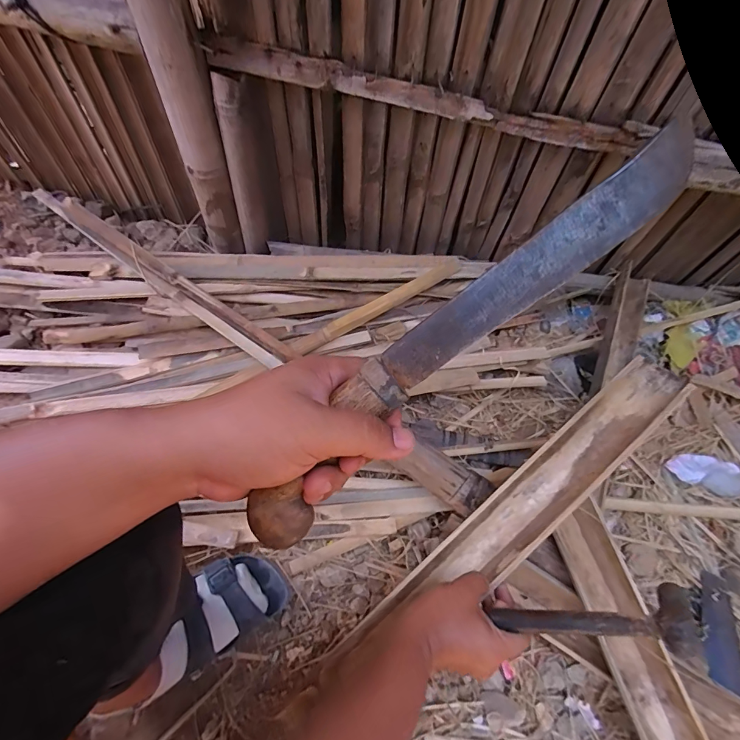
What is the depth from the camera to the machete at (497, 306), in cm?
23.5
